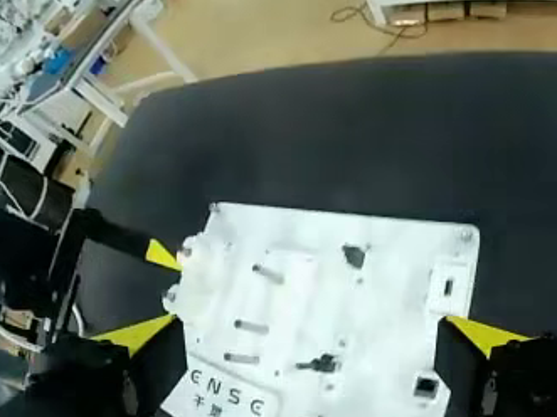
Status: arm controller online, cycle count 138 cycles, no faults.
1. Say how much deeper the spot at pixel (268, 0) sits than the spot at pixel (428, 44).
80.9 centimeters.
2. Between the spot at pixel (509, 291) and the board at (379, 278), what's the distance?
10.9 centimeters.
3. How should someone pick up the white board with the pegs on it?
Hold it by its outer edges and keep it level so the pegs and small parts on it aren't knocked.
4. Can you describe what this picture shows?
A white board with metal pegs, small dark parts and printed lettering sits on a dark surface, with black and yellow gripper fingers around it and a cluttered room with a light brown floor behind.
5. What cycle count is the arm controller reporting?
The arm controller is reporting 138 cycles.
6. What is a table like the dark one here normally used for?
It gives a flat surface for placing and working on things.
